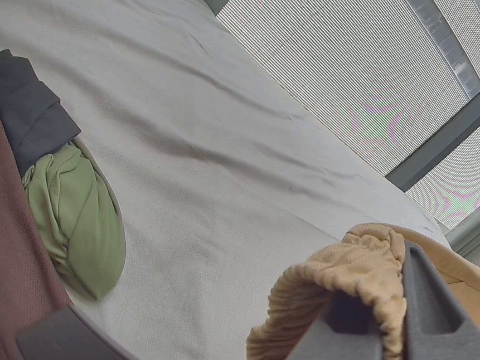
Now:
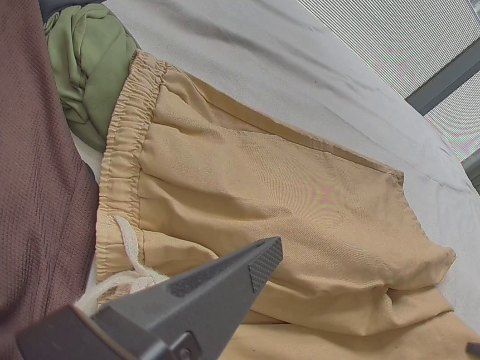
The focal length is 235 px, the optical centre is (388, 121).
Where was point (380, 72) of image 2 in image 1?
[363, 147]
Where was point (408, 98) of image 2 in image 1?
[394, 171]
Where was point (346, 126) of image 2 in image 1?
[322, 233]
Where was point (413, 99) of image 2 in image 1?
[398, 172]
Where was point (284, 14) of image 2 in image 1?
[263, 105]
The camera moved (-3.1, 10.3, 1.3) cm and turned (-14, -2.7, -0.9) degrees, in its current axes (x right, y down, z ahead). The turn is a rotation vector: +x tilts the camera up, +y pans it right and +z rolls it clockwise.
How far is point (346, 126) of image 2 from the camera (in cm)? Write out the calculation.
Same point in image 1: (322, 233)
Lens distortion: too large to triangulate
Depth ≈ 48.2 cm
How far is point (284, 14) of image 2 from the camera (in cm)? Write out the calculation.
Same point in image 1: (263, 105)
Lens distortion: too large to triangulate
Depth ≈ 60.8 cm
